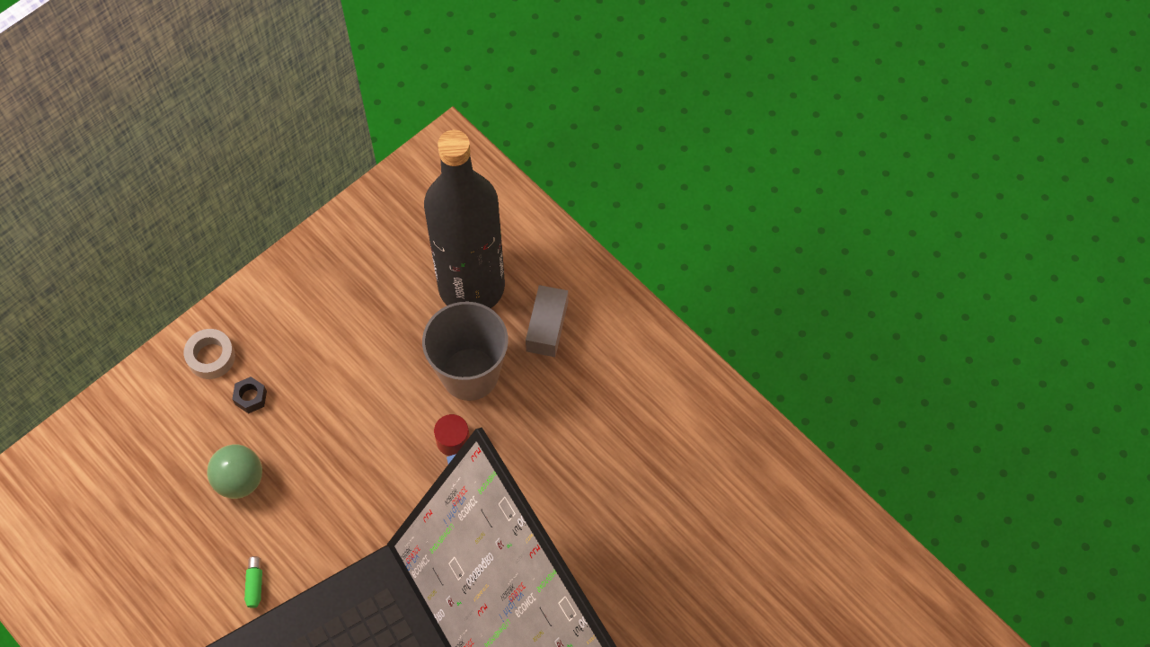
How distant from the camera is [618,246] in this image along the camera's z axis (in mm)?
2513

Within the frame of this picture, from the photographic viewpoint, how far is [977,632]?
155.5cm

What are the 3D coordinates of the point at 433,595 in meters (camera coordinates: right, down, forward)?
(-0.143, 0.274, 1.533)

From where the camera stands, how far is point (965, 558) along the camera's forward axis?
7.521 ft

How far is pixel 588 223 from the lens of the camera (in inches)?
99.68

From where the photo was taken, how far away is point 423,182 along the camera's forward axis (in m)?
1.775

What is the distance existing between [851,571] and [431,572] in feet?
1.428

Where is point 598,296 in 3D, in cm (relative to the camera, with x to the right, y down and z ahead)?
(2.7, -3.0, 171.3)

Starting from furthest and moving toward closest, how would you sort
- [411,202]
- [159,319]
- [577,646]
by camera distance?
[159,319]
[411,202]
[577,646]

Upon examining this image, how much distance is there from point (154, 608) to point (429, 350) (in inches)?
15.24

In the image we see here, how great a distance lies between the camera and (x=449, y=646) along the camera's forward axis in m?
1.528

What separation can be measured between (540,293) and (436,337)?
133 mm

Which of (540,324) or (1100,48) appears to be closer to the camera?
(540,324)

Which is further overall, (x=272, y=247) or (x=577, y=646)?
(x=272, y=247)

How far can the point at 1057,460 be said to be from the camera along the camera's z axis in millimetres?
2359

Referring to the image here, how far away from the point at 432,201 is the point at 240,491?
0.363 meters

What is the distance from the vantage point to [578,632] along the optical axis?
1.383 m
